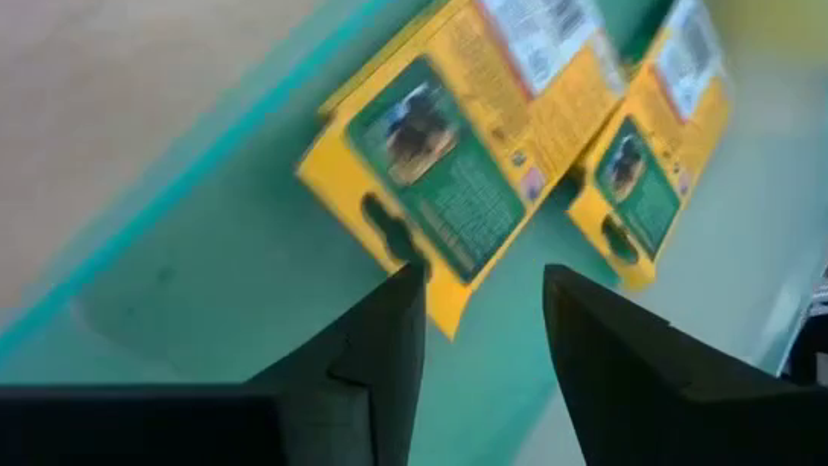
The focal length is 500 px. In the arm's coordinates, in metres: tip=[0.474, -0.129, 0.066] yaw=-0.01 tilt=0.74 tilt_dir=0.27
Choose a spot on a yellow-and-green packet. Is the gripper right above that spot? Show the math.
Yellow-and-green packet: pixel (472, 116)
Spot straight below the gripper: (399, 253)
Gap right in the image ≈ 0.025 m
Gap up in the image ≈ 0.036 m
Image right, in the arm's axes = (cos(yaw), sin(yaw)) = (cos(-0.01), sin(-0.01)) = (1.000, -0.010)
Image up, in the arm's axes = (-sin(yaw), cos(yaw)) = (0.010, 1.000)
Move = gap right × image right + gap up × image up = 0.025 × (1.000, -0.010) + 0.036 × (0.010, 1.000) = (0.025, 0.036) m
New position = tip + move = (0.474, -0.129) + (0.025, 0.036) = (0.499, -0.093) m
Distance to move = √(0.025² + 0.036²) = 0.044 m
Lined up (within 0.02 m)? 0.044 ≥ 0.02, so no
